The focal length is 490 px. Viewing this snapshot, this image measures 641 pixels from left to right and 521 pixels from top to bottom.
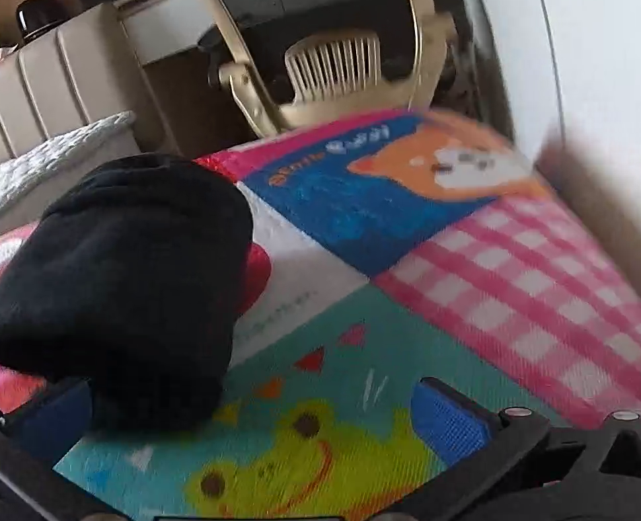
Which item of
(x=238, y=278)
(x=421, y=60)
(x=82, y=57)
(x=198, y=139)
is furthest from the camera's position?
(x=198, y=139)

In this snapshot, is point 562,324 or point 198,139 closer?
point 562,324

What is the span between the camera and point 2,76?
1.23 meters

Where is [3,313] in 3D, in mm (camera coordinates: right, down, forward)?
(-139, 24, 185)

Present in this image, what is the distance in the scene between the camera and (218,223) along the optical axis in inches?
9.85

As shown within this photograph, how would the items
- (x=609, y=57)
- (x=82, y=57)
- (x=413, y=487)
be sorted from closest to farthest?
(x=413, y=487), (x=609, y=57), (x=82, y=57)

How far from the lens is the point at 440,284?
0.764 ft

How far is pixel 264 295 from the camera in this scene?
0.27 m

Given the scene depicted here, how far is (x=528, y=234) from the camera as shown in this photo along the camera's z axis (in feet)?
0.82

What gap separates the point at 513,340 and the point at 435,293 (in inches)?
2.00

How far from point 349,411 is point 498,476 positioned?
12.2cm

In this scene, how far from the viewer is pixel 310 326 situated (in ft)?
0.79

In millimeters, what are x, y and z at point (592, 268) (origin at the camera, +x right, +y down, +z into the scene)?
(141, 3, 229)

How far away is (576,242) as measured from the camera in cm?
25.4

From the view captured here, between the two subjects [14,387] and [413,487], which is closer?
[413,487]

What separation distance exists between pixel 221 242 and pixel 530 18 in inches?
18.28

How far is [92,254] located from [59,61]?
1280mm

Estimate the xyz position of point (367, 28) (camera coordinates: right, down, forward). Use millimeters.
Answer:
(99, -439, 868)

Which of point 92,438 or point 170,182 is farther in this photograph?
point 170,182

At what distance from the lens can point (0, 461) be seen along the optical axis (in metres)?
0.06

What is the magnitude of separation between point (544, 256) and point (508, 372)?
8.4 centimetres

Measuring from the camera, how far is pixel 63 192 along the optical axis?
0.96 m

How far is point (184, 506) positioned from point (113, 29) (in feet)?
4.32
